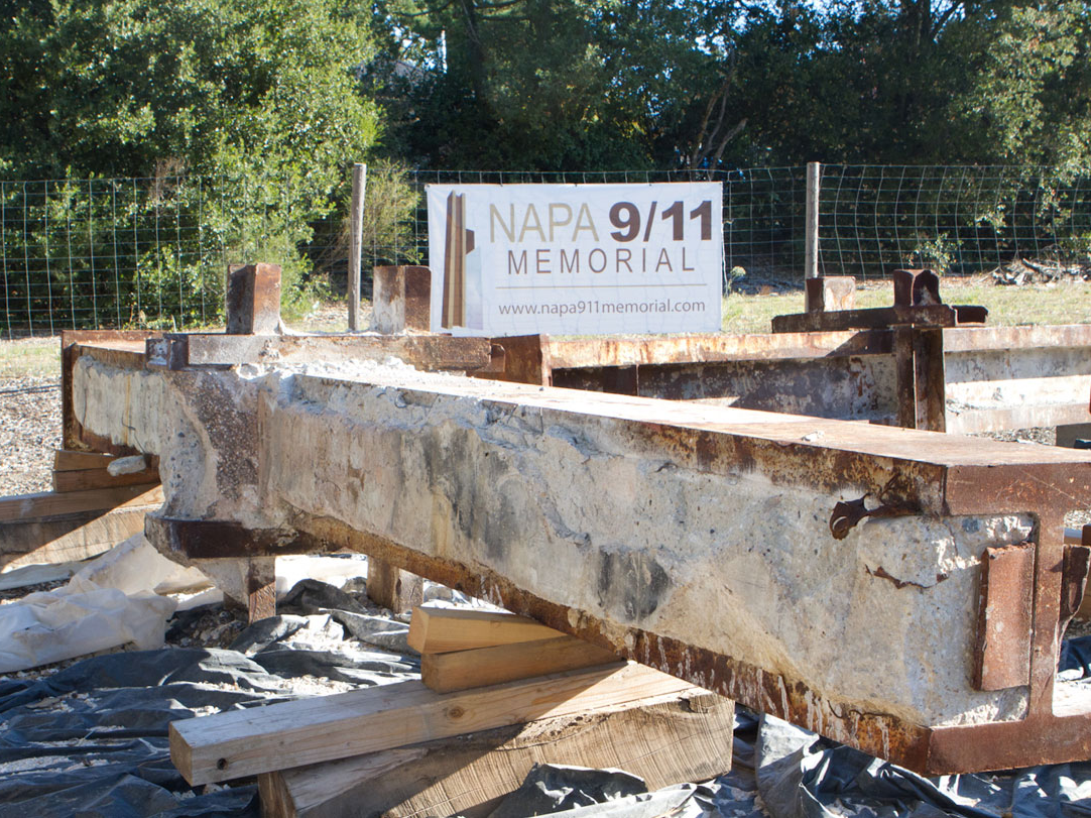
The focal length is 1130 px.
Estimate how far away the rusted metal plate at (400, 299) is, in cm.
382.4
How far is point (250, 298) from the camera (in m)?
3.592
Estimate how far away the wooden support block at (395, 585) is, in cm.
418.8
